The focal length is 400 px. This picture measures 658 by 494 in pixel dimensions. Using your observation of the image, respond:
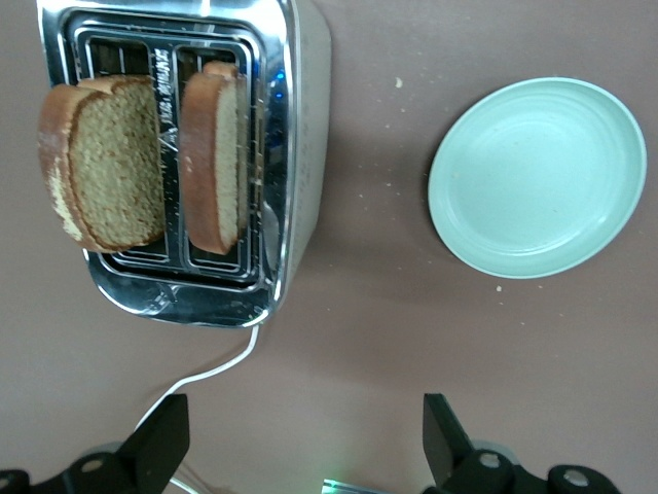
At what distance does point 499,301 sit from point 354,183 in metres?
0.221

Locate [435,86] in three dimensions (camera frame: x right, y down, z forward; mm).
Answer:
(99, -158, 382)

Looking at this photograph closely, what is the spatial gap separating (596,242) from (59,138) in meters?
0.462

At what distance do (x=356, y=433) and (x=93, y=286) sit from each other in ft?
1.380

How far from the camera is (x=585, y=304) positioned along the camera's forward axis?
45.8cm

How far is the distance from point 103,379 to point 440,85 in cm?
60.7

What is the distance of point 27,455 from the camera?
686mm

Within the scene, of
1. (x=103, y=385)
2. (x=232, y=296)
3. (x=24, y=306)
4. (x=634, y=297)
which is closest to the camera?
(x=232, y=296)

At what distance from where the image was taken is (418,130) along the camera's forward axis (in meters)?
0.400

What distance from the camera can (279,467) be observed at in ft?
2.081

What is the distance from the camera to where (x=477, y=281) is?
46.1 centimetres

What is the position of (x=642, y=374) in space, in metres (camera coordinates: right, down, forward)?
(0.382, 0.151, 0.488)

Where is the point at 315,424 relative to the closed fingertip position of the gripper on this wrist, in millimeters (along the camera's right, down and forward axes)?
(-15, 192, 420)

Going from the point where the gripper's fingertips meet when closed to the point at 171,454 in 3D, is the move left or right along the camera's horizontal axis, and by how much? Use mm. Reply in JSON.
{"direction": "left", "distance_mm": 44}

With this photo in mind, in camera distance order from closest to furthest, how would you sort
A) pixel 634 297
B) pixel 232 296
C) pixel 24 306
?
pixel 232 296
pixel 634 297
pixel 24 306

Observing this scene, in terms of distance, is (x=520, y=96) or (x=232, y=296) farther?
(x=520, y=96)

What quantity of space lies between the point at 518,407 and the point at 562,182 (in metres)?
0.307

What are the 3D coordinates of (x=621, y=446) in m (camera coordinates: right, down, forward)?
(0.394, 0.265, 0.538)

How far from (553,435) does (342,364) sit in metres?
0.309

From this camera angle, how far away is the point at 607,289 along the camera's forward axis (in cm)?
44.8

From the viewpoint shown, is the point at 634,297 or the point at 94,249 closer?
the point at 94,249

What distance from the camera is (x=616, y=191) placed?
0.387m

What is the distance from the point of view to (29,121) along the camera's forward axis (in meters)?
0.441

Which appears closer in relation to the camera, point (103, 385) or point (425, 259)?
point (425, 259)

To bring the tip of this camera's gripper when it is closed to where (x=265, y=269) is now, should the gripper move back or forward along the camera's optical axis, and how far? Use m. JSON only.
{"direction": "forward", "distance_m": 0.114}

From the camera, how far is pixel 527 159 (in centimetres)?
39.5

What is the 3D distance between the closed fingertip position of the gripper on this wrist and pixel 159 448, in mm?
59
